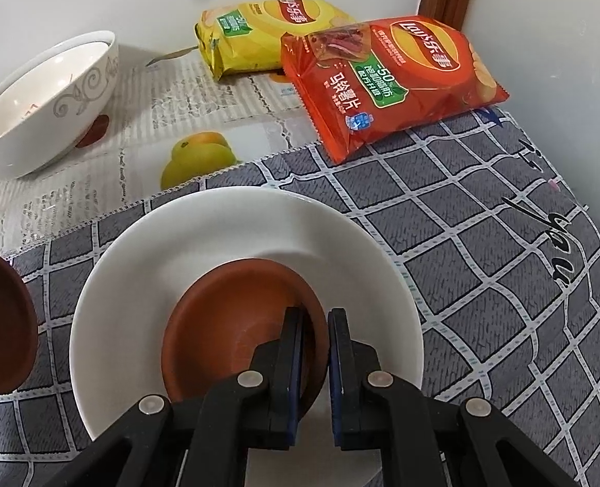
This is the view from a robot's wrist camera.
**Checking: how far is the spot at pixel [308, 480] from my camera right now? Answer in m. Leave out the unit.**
0.08

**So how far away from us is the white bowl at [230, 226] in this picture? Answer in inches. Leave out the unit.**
5

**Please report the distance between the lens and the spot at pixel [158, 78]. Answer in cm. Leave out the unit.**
28

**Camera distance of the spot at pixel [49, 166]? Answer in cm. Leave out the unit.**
21

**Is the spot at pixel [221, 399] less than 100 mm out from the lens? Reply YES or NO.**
YES

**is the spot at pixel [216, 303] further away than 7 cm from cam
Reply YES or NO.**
YES

